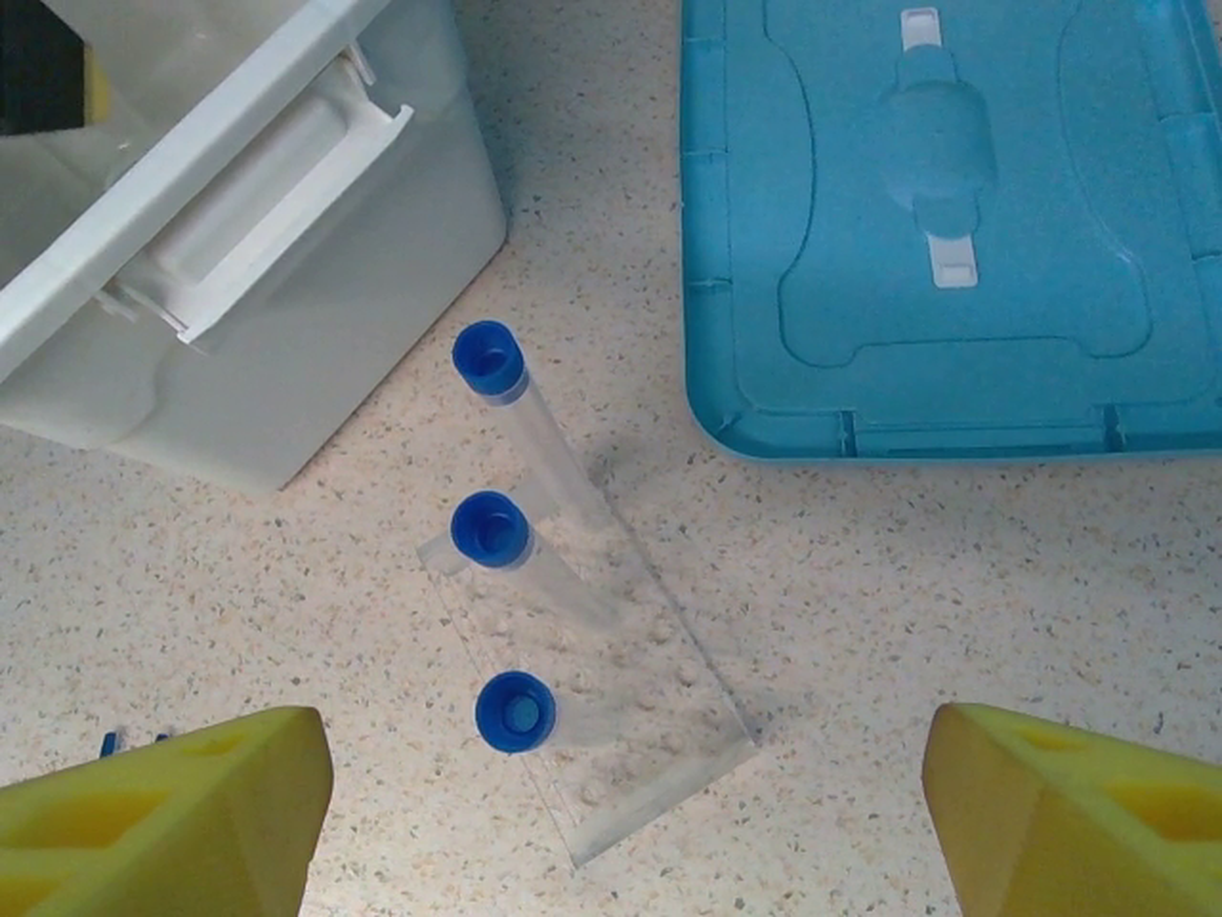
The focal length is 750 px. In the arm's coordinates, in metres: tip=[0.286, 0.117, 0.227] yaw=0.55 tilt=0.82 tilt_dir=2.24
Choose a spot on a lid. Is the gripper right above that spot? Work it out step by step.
Lid: pixel (951, 234)
Going straight down, the gripper lands at: (694, 744)
Gap right in the picture ≈ 0.128 m
Gap up in the picture ≈ 0.218 m
Picture right, in the arm's axes = (cos(yaw), sin(yaw)) = (cos(0.55), sin(0.55)) = (0.853, 0.523)
Picture up, in the arm's axes = (-sin(yaw), cos(yaw)) = (-0.523, 0.853)
Move = gap right × picture right + gap up × picture up = 0.128 × (0.853, 0.523) + 0.218 × (-0.523, 0.853) = (-0.005, 0.253) m
Target = tip + move = (0.286, 0.117) + (-0.005, 0.253) = (0.281, 0.370) m
Length of the move = √((-0.005)² + 0.253²) = 0.253 m
Lined up (within 0.02 m)? 0.253 ≥ 0.02, so no
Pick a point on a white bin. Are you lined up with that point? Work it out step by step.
White bin: pixel (226, 256)
Going straight down, the gripper lands at: (694, 744)
Gap right in the picture ≈ -0.131 m
Gap up in the picture ≈ 0.140 m
Picture right, in the arm's axes = (cos(yaw), sin(yaw)) = (cos(0.55), sin(0.55)) = (0.853, 0.523)
Picture up, in the arm's axes = (-sin(yaw), cos(yaw)) = (-0.523, 0.853)
Move = gap right × picture right + gap up × picture up = -0.131 × (0.853, 0.523) + 0.140 × (-0.523, 0.853) = (-0.185, 0.051) m
Target = tip + move = (0.286, 0.117) + (-0.185, 0.051) = (0.101, 0.168) m
Length of the move = √((-0.185)² + 0.051²) = 0.192 m
Lined up (within 0.02 m)? 0.192 ≥ 0.02, so no
